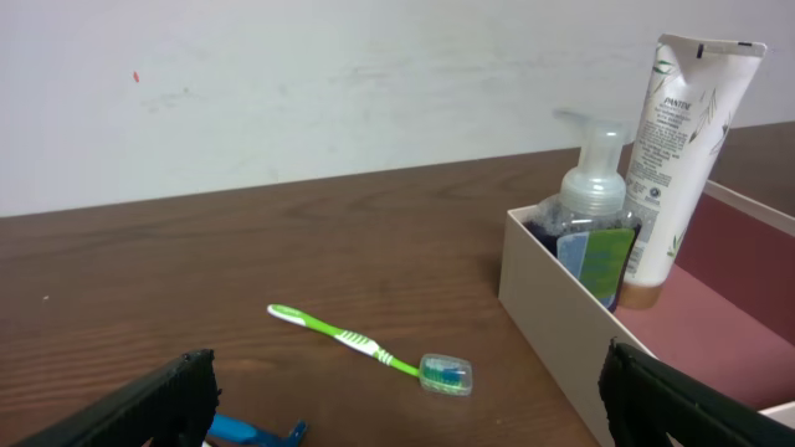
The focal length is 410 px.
(1) The toothbrush at column 354, row 340, left or right of the fingertips, and how much? No need to be exact.
Solution: 4 cm left.
(2) Which way should I jog the tool to line it up with the white tube at column 704, row 68, left or right?
Solution: Right.
(3) Does the TCP fall short of the toothbrush at column 354, row 340 after 34 cm along its heading?
Solution: No.
(4) Given the wrist camera frame, should the end effector be moved up or down to point directly at the white tube at column 704, row 68?
Solution: Up.
(5) Along the approach vector, what's the offset from the TCP to the white tube at column 704, row 68? No need to be exact.
Solution: Around 20 cm.
